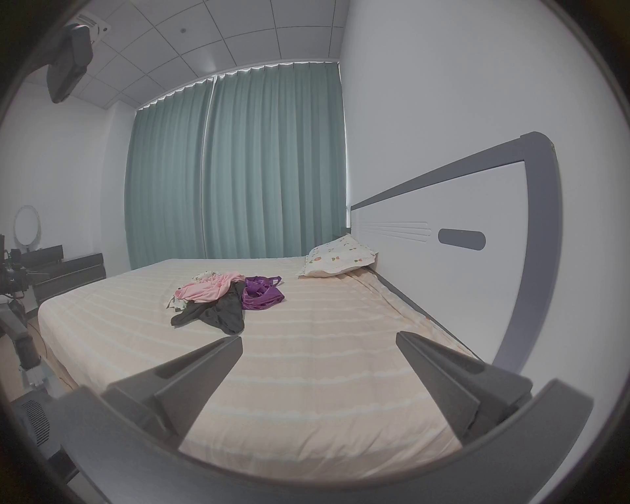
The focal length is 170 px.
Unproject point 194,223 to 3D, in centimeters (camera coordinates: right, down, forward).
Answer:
(-148.3, -35.9, 182.9)

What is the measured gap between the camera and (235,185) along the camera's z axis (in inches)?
69.67

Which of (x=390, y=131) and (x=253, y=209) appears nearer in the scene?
(x=390, y=131)

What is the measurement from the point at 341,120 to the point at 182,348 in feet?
7.487

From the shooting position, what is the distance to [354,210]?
1395mm

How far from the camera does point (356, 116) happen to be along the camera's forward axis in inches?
45.39

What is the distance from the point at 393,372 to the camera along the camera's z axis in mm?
287

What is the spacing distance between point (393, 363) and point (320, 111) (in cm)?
228.1

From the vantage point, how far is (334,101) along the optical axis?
5.216ft

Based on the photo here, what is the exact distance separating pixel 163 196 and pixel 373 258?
8.565 ft

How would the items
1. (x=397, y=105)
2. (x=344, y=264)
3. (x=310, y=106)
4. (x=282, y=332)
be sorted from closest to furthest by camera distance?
(x=282, y=332) < (x=397, y=105) < (x=344, y=264) < (x=310, y=106)

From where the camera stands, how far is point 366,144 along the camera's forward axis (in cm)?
101.8

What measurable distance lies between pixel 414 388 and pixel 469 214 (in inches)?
14.70

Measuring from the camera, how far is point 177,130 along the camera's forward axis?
159.4cm

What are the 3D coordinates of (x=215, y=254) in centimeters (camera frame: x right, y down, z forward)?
(-120.8, 2.2, 190.1)

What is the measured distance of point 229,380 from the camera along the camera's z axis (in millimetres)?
275

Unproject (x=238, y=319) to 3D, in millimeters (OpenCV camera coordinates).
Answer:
(-247, 216, 502)

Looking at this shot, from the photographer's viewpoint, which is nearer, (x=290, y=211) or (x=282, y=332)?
(x=282, y=332)

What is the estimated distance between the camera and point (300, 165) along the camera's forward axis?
1757 mm

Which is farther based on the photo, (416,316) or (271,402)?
(416,316)

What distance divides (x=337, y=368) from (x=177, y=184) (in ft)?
8.406

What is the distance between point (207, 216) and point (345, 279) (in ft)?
5.936

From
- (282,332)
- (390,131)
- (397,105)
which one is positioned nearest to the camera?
(282,332)
